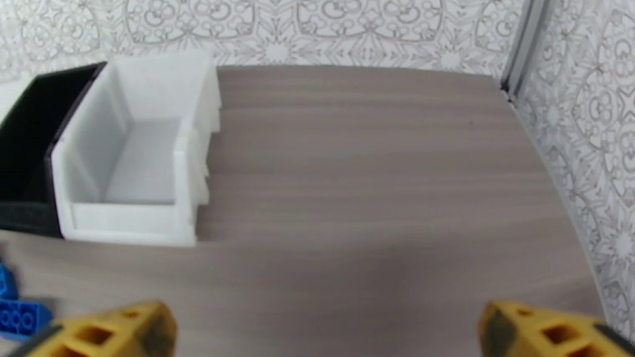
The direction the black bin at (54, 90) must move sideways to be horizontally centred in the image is right.
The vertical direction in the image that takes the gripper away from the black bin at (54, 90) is down.
